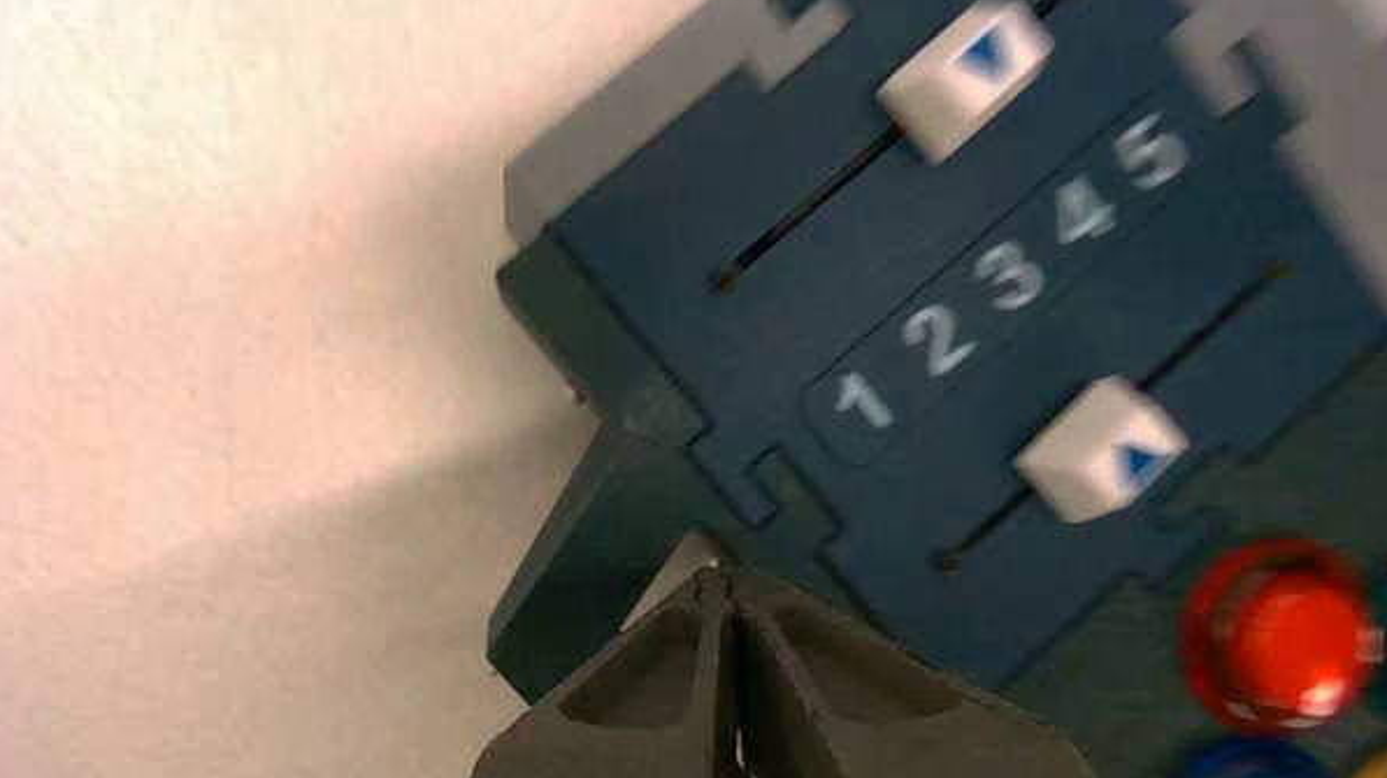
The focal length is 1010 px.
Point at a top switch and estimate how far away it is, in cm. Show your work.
Pixel: (969, 73)
Endpoints: (937, 37), (1001, 108)
Size in pixels = √((1001 - 937)² + (108 - 37)²) = 96 px
Physical size ≈ 1.3 cm
Depth = focal length · physical size / size in pixels = 1010 · 1.3 / 96 = 13.7 cm
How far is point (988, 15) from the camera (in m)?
0.136
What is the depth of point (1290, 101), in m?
0.158
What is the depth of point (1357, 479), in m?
0.165
